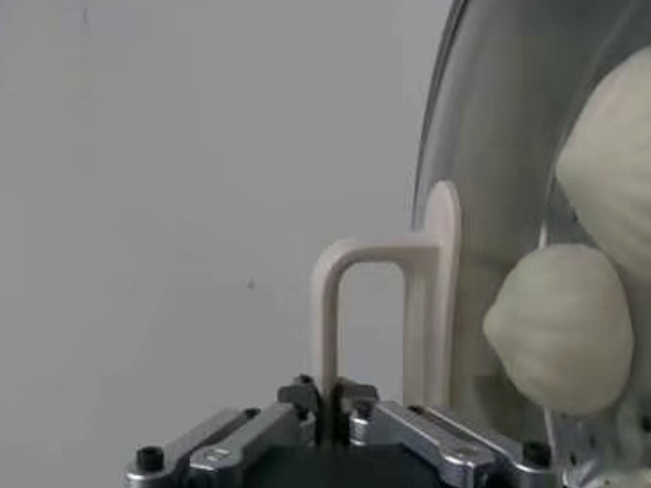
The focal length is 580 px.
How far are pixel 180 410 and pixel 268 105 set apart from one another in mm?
272

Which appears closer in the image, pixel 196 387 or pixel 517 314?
pixel 517 314

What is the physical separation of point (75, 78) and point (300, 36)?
0.19 metres

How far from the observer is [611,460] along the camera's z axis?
0.26m

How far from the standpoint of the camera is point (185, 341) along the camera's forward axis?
1.620 feet

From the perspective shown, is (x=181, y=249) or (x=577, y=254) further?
(x=181, y=249)

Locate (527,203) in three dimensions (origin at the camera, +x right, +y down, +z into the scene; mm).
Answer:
(107, -22, 316)

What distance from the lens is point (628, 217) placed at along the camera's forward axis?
180 mm

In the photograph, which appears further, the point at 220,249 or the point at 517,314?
the point at 220,249

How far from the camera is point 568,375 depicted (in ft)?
0.82

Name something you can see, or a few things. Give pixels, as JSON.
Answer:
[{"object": "clear glass cover", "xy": [520, 118]}]

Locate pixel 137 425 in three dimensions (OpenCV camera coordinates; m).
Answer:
(-0.165, 0.158, 0.497)

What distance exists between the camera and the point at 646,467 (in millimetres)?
239

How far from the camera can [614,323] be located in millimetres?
241

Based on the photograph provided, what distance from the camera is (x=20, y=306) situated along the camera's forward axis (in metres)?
0.48

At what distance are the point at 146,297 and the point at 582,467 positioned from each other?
1.136ft

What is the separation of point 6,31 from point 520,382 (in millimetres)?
456

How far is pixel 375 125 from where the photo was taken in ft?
1.62
